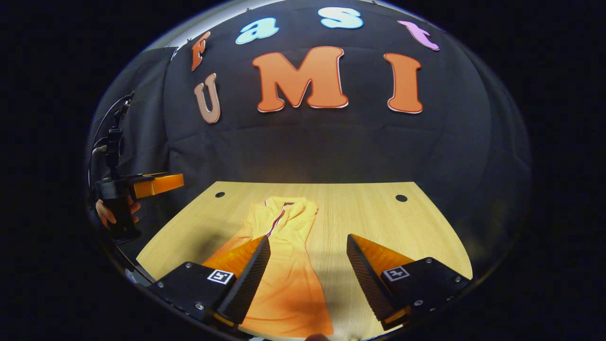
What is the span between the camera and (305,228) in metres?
0.426

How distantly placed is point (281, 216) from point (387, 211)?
36.6 cm

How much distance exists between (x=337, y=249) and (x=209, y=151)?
31.50 inches

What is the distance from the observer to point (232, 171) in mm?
769

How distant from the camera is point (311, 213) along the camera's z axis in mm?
486

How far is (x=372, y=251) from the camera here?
100 mm

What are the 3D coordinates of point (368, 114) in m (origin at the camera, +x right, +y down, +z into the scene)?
(0.241, -0.255, 0.493)

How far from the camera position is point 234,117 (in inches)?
23.72

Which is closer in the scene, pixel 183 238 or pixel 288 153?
pixel 183 238

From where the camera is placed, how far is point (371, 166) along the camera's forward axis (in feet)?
2.031

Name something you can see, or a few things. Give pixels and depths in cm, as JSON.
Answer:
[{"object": "tabletop", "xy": [378, 213], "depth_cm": 46.0}, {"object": "shirt", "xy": [284, 274], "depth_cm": 27.5}]

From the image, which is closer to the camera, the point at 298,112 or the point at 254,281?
the point at 254,281

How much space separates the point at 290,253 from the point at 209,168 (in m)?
0.733

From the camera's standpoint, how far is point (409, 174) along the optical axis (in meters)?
0.590

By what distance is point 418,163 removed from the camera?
546mm

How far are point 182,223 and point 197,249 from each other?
0.641 ft

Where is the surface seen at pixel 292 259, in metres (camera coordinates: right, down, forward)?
(-0.027, 0.236, 0.317)
